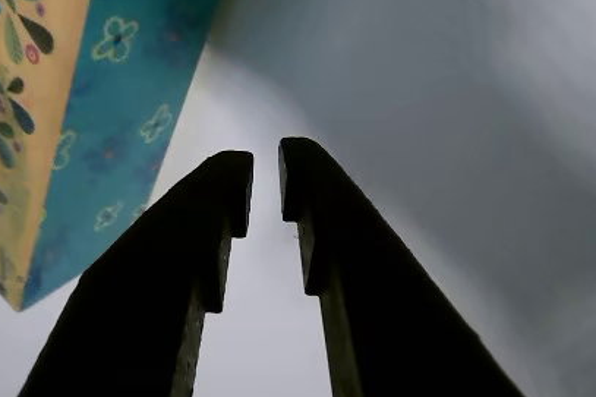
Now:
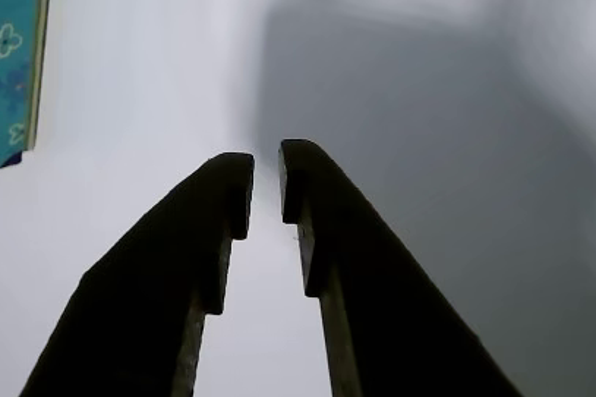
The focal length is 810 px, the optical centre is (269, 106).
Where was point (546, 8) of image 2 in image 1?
out of view
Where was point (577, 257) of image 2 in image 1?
out of view
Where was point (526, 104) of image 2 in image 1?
out of view
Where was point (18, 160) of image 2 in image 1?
hidden
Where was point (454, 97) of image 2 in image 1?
out of view
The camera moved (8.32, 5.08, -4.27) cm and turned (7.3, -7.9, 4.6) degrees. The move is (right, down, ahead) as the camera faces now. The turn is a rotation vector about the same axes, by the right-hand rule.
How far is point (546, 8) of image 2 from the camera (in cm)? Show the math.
In image 1: out of view, so can't triangulate
Depth by eye ≈ 14.6 cm
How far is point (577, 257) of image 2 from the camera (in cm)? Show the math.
In image 1: out of view, so can't triangulate
Depth by eye ≈ 14.5 cm
